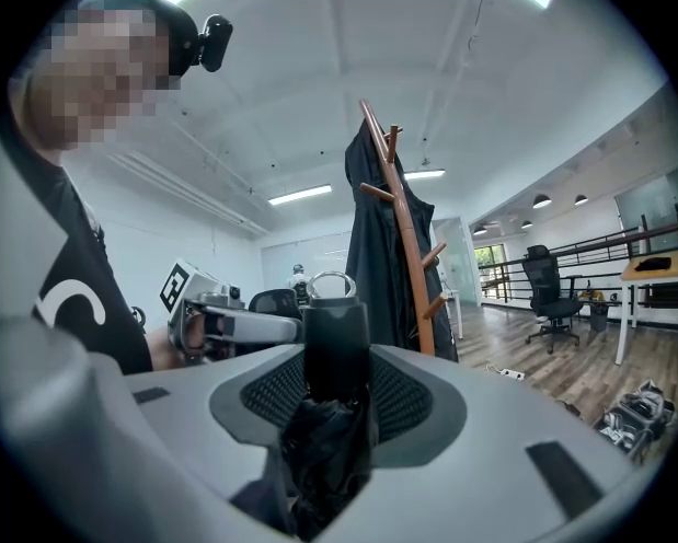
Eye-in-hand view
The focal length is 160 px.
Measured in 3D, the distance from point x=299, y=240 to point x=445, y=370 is 13.8 feet.
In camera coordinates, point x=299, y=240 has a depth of 13.3 feet.
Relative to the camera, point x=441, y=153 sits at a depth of 9.2 feet.
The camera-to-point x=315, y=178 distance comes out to 11.6 feet.
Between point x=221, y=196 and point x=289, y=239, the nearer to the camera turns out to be point x=221, y=196.
